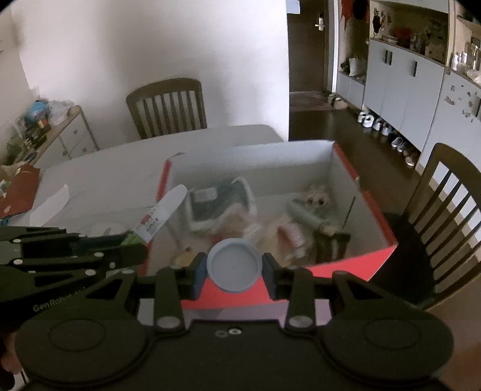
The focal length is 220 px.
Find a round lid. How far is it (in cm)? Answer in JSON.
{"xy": [234, 262], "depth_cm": 14.7}
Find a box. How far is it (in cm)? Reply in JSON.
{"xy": [279, 173], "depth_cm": 38.1}
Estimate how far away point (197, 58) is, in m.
1.028
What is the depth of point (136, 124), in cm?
119.9
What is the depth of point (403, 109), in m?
1.466
